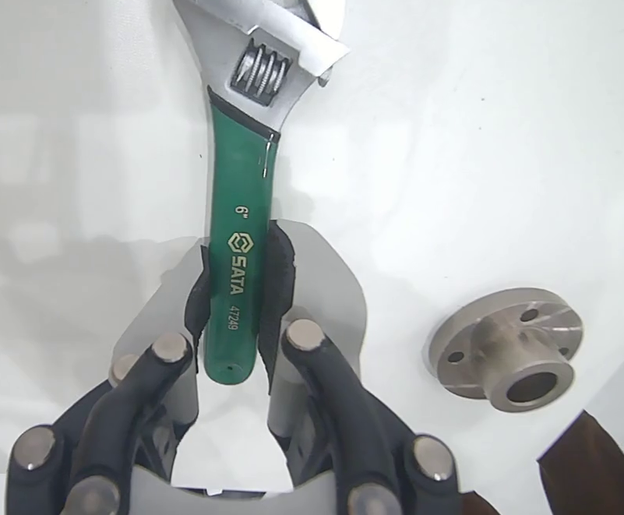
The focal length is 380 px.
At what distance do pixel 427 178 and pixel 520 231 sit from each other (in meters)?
0.041

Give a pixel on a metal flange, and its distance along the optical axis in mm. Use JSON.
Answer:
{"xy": [509, 364], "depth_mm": 142}

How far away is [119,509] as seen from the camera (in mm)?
51

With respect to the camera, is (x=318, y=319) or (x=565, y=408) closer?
(x=318, y=319)

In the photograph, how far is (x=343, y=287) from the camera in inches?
4.00

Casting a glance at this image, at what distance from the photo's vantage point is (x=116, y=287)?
0.127 m

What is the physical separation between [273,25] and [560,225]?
0.115 meters

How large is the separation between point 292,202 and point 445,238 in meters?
0.054

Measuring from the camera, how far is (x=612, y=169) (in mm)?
126

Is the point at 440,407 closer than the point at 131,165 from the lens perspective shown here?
No

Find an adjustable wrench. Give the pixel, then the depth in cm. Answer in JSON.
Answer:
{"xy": [249, 113], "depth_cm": 8.8}

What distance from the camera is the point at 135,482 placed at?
2.26 inches

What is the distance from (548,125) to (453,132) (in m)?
0.028

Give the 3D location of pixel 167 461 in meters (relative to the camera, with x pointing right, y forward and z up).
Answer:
(-0.032, 0.078, -0.045)

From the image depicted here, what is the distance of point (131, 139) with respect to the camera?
0.099 meters

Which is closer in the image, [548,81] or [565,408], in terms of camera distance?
[548,81]

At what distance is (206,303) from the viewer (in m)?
0.105

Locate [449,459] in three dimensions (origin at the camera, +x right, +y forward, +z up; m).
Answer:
(0.025, 0.073, -0.037)

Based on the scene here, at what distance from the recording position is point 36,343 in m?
0.138
